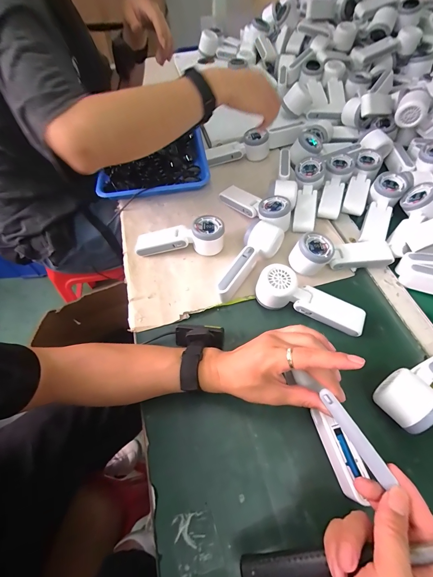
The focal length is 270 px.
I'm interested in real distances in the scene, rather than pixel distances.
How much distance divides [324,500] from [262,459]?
75 mm

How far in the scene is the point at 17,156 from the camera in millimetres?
581

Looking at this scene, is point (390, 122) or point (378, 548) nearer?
point (378, 548)

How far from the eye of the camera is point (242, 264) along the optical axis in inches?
17.23

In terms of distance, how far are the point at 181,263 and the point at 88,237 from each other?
37.2 centimetres

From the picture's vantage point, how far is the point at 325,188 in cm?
56.8

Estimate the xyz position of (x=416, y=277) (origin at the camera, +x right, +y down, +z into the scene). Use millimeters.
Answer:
(322, -18, 432)

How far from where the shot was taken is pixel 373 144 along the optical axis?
23.71 inches

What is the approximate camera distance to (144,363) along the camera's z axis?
1.136 feet

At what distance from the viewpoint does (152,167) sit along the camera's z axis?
642 mm

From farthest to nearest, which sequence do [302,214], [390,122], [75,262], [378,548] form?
[75,262]
[390,122]
[302,214]
[378,548]

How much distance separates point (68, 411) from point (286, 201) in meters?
0.566

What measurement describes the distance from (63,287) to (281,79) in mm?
937

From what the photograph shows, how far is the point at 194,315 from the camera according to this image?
1.443 feet

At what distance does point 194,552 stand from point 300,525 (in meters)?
0.117

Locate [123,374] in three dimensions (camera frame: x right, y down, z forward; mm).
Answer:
(-117, 108, 339)

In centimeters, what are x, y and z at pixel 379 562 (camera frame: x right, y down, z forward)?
(12.0, 20.1, 19.7)

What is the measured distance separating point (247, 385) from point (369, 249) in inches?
12.78

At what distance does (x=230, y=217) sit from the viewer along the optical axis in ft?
1.859

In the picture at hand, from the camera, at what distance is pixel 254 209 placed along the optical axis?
0.533 meters

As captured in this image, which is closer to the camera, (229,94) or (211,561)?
(211,561)

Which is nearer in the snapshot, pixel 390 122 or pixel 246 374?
pixel 246 374

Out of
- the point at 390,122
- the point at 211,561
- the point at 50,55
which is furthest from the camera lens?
the point at 390,122
